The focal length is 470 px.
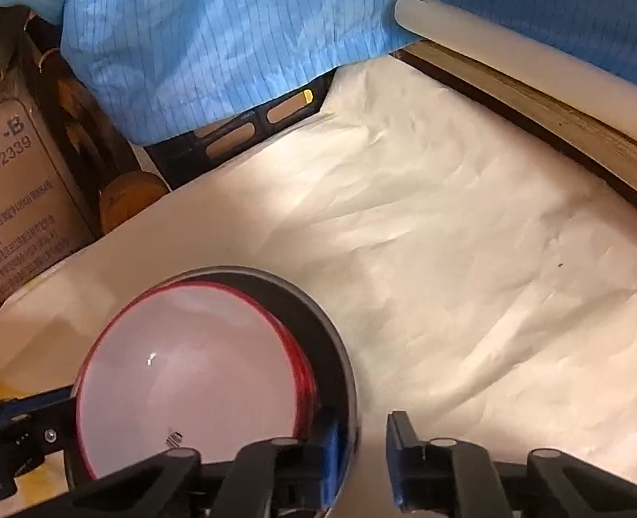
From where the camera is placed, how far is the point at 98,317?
0.23 meters

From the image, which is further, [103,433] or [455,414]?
[455,414]

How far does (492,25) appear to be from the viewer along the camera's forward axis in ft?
0.59

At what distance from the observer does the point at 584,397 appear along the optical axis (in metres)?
0.17

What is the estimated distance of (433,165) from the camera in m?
0.26

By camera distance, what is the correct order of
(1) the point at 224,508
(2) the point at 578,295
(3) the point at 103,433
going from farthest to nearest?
(2) the point at 578,295 → (3) the point at 103,433 → (1) the point at 224,508

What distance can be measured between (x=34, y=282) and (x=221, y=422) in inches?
6.79

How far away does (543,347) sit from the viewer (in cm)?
18.2

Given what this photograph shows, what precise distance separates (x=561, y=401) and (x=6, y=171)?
29.5 cm

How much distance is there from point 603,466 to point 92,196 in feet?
1.00

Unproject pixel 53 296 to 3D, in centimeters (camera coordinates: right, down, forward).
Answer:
(-14.8, 1.7, 23.4)

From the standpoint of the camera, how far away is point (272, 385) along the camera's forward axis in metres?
0.14

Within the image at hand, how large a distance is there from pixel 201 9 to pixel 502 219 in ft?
0.59

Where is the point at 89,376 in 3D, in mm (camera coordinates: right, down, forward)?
(-82, 39, 149)

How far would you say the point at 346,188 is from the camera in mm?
264

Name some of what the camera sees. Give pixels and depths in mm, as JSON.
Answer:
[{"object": "red-rimmed white bowl", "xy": [187, 369], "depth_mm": 154}, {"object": "grey metal bowl", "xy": [330, 350], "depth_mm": 145}]

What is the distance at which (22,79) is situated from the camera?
199 mm

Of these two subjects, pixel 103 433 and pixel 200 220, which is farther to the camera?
pixel 200 220
